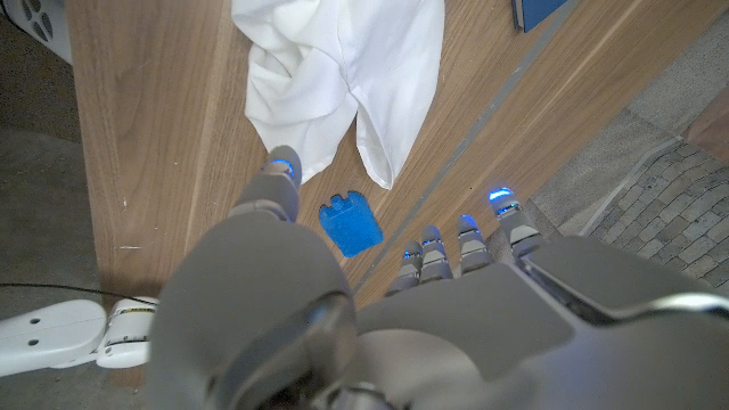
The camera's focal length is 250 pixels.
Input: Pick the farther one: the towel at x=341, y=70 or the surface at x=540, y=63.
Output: surface at x=540, y=63
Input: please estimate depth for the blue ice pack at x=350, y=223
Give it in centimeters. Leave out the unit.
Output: 44.3
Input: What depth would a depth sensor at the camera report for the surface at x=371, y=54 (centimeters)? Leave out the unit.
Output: 23.7
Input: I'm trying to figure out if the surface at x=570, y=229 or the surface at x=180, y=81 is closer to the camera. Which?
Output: surface at x=180, y=81
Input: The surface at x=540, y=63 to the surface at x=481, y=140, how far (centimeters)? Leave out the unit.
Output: 11.9
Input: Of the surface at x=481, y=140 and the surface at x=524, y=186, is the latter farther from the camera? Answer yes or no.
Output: Yes
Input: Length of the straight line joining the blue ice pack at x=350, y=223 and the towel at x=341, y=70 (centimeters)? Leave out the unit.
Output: 25.4
